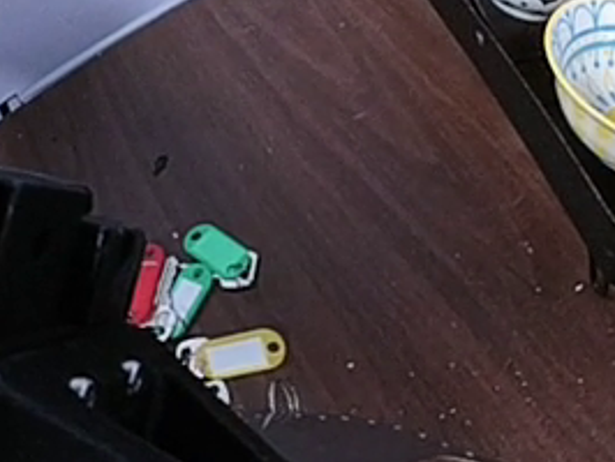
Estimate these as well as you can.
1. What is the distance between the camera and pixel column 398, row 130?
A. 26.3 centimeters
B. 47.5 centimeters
B
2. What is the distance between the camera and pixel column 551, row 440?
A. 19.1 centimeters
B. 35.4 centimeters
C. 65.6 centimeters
B
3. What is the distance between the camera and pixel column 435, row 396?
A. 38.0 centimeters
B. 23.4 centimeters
A
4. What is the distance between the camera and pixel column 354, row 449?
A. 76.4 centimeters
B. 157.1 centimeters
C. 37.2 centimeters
C
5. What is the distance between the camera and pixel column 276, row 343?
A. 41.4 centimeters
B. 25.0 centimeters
A
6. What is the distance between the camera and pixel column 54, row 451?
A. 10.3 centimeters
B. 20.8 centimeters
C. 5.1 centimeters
A
